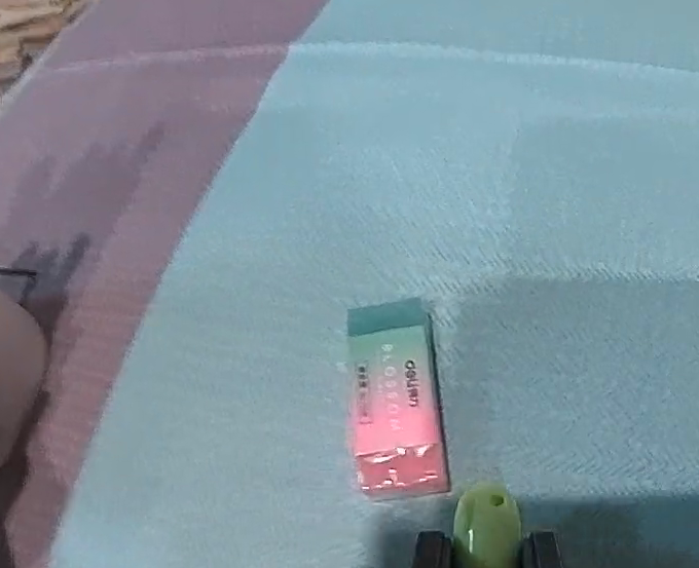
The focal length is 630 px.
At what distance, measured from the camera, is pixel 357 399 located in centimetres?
14.7

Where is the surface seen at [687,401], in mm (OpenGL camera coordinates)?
(80, -27, -134)

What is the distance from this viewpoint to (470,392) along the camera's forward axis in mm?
150

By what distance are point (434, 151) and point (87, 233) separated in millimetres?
127

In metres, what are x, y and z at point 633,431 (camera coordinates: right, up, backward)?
(0.066, -0.034, -0.134)

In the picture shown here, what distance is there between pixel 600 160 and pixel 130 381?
15.5 centimetres

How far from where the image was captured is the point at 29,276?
8.66 inches

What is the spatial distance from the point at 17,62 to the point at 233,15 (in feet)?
3.731

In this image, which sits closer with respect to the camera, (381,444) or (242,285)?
(381,444)

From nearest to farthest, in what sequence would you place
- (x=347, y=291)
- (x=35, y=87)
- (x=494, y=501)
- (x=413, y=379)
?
(x=494, y=501) → (x=413, y=379) → (x=347, y=291) → (x=35, y=87)

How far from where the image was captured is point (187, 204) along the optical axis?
0.212 metres

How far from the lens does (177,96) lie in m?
0.250

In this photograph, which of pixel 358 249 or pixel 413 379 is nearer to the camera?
pixel 413 379

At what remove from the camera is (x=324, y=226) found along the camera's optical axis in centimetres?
19.0

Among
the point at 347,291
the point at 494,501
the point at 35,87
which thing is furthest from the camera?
the point at 35,87

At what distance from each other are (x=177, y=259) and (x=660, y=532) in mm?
161

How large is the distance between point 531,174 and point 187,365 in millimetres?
114

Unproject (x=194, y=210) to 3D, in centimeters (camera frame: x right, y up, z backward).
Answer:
(-5.3, 2.6, -21.0)

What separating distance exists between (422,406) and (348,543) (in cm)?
3.7

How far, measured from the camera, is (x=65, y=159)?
0.251 m

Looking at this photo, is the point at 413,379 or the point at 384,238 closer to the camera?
the point at 413,379

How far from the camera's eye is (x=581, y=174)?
0.580 ft

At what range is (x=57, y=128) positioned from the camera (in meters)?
0.268
